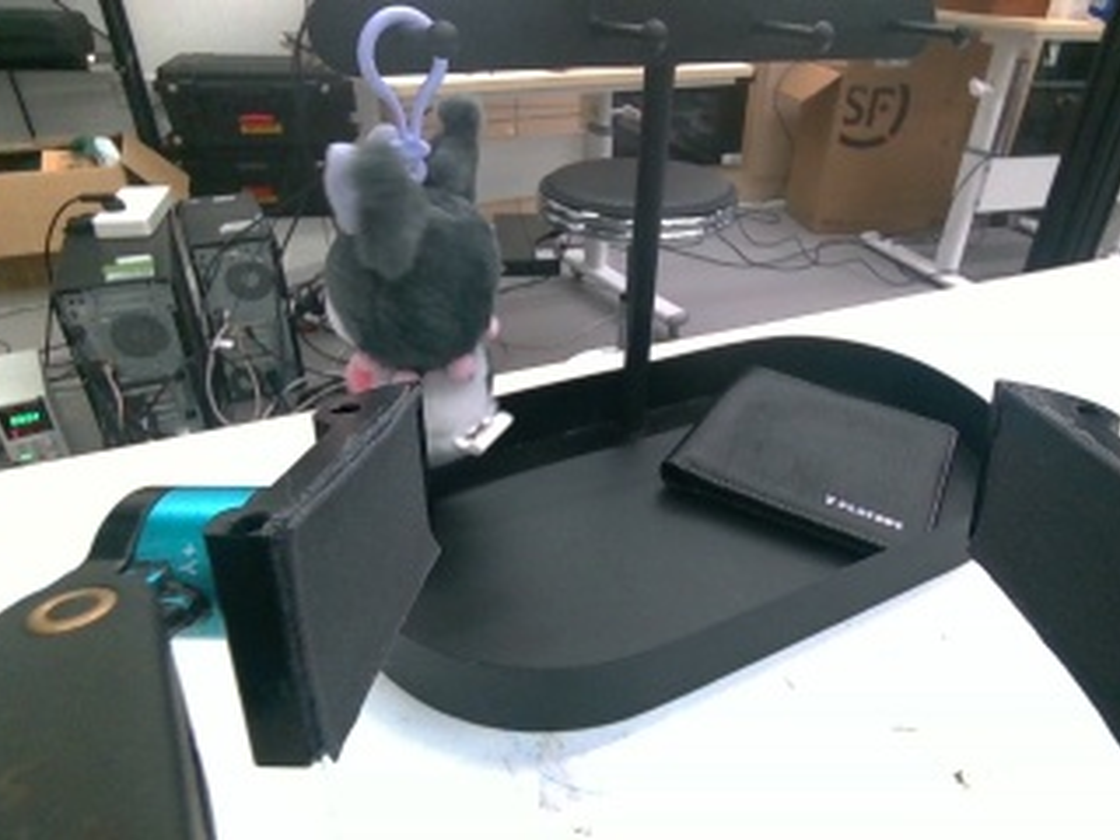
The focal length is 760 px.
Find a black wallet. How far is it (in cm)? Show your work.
Location: (813, 460)
Edge pixels: (701, 422), (942, 496)
Apparent span = sqrt((942 - 701)**2 + (496 - 422)**2) = 252 px
True span ~ 10.8 cm
Distance = focal length * true span / apparent span = 760 * 10.8 / 252 = 32.6 cm
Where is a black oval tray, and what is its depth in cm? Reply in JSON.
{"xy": [596, 614], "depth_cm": 27.2}
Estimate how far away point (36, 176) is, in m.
1.82
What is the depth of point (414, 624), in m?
0.26
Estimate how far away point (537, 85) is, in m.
1.30
